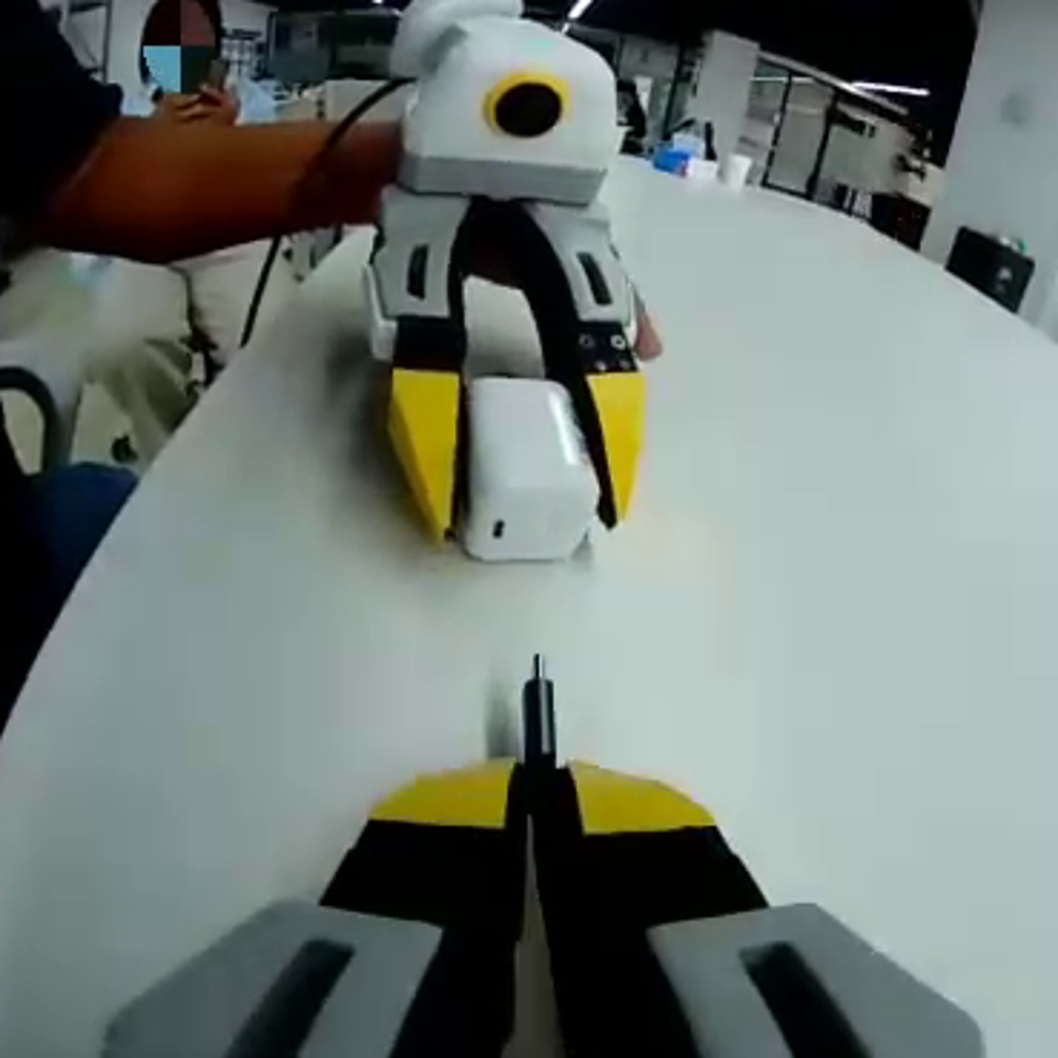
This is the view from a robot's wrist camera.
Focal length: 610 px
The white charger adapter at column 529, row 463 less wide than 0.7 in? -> no
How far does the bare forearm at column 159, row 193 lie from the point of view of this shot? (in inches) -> 10.0 in
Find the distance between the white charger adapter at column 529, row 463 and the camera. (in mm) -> 169 mm
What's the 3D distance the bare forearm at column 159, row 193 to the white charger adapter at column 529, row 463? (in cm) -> 27.3 cm
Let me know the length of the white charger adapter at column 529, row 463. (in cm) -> 5.6 cm
